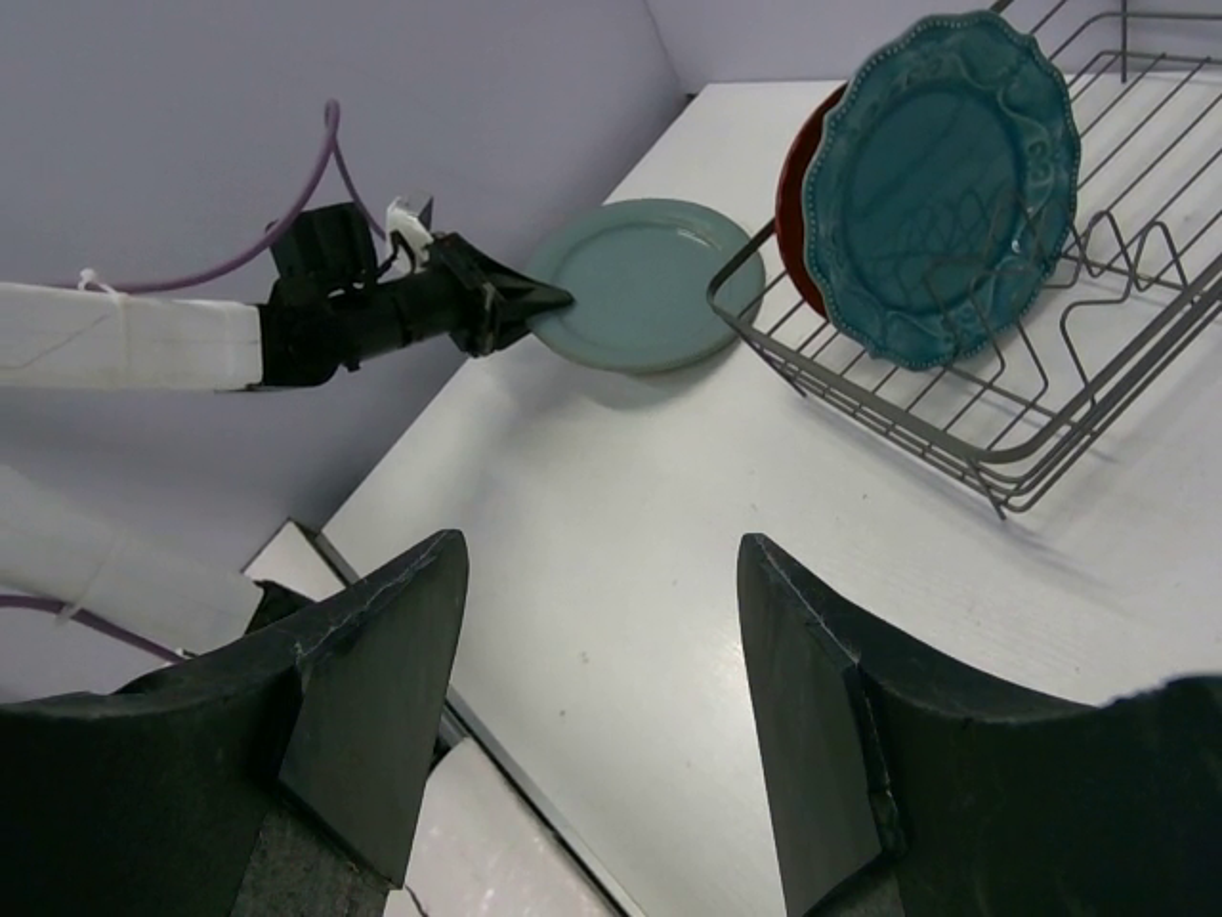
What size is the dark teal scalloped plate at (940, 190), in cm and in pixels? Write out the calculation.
Actual size ≈ 19.8 cm
Edge pixels: (848, 333), (1038, 47)
Size in pixels = sqrt((1038 - 848)^2 + (333 - 47)^2) = 343 px
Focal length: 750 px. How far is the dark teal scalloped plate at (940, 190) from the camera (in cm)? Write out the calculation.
Depth = focal length * actual size / size in pixels = 750 * 19.8 / 343 = 43.3 cm
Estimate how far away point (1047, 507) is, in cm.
42.8
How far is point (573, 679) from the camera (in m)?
0.526
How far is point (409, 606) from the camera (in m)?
0.111
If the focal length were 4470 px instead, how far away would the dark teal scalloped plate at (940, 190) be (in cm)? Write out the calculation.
Depth = focal length * actual size / size in pixels = 4470 * 19.8 / 343 = 258.0 cm
